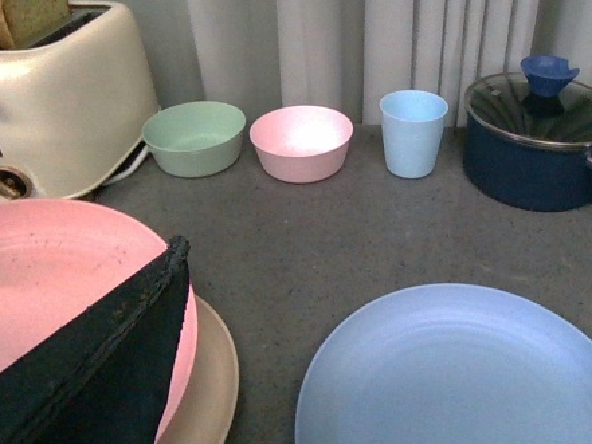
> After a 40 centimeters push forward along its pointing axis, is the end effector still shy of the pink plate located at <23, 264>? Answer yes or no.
no
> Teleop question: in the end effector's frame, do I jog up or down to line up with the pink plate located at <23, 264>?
Move the gripper down.
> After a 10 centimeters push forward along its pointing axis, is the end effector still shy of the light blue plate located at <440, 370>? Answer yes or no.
yes
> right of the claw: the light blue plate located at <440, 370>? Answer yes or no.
yes
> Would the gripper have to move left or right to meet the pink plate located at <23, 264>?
Easy: left.
